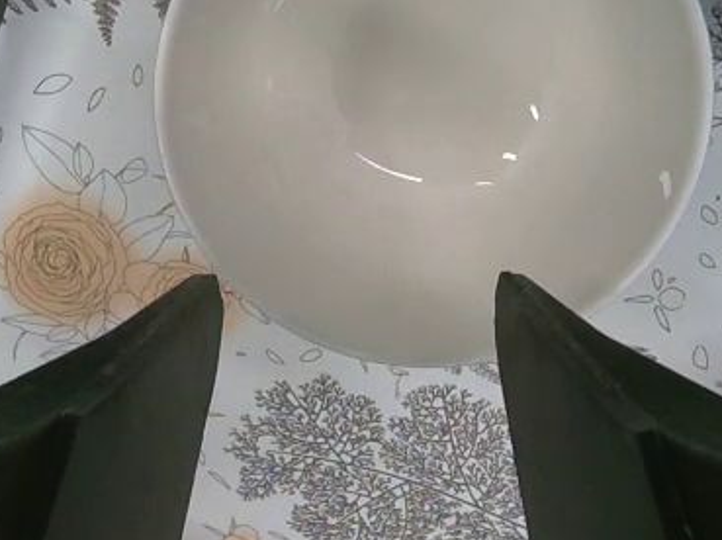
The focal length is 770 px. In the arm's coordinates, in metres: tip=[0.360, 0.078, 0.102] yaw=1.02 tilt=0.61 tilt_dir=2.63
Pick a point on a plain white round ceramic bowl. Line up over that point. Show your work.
Plain white round ceramic bowl: at (433, 55)
Spot straight below the gripper: (366, 180)
Error right in the picture ≈ 0.018 m
Error up in the picture ≈ 0.037 m
Picture right, in the arm's axes = (cos(yaw), sin(yaw)) = (cos(1.02), sin(1.02)) = (0.523, 0.852)
Picture up, in the arm's axes = (-sin(yaw), cos(yaw)) = (-0.852, 0.523)
Move = error right × picture right + error up × picture up = 0.018 × (0.523, 0.852) + 0.037 × (-0.852, 0.523) = (-0.022, 0.035) m
New position = tip + move = (0.360, 0.078) + (-0.022, 0.035) = (0.338, 0.113) m
Length of the move = √((-0.022)² + 0.035²) = 0.041 m
Lined up already (within 0.02 m)? 0.041 ≥ 0.02, so no
